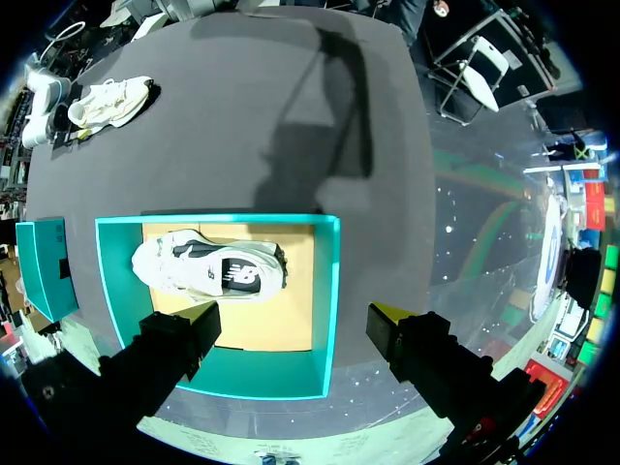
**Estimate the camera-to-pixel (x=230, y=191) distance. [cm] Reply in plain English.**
Along the camera's viewing axis, pixel (x=230, y=191) is 35.3 centimeters out.

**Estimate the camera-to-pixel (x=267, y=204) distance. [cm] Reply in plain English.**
Along the camera's viewing axis, pixel (x=267, y=204) is 36.3 centimeters out.

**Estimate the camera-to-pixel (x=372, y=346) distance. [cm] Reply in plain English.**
Along the camera's viewing axis, pixel (x=372, y=346) is 41.5 centimeters out.

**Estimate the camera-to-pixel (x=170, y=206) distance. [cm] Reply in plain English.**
Along the camera's viewing axis, pixel (x=170, y=206) is 34.2 centimeters out.

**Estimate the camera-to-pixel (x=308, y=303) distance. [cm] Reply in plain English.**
Along the camera's viewing axis, pixel (x=308, y=303) is 38.3 centimeters out.

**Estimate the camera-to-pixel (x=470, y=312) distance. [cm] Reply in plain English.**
Along the camera's viewing axis, pixel (x=470, y=312) is 134.4 centimeters out.

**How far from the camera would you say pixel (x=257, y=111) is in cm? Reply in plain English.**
The camera is separated from pixel (x=257, y=111) by 34.4 centimeters.

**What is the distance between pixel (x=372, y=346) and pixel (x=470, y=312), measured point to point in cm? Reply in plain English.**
As the crow flies, pixel (x=372, y=346) to pixel (x=470, y=312) is 176.8 centimeters.

